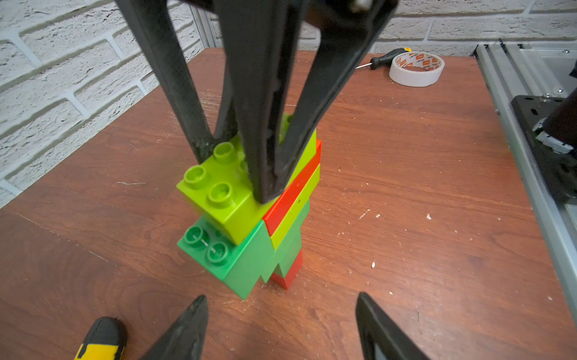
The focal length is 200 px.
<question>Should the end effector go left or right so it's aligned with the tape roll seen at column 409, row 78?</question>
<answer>right</answer>
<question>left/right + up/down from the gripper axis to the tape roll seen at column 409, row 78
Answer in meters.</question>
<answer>0.235 m to the right, then 0.086 m up</answer>
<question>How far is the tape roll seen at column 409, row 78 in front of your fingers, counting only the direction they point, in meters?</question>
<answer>about 0.361 m</answer>
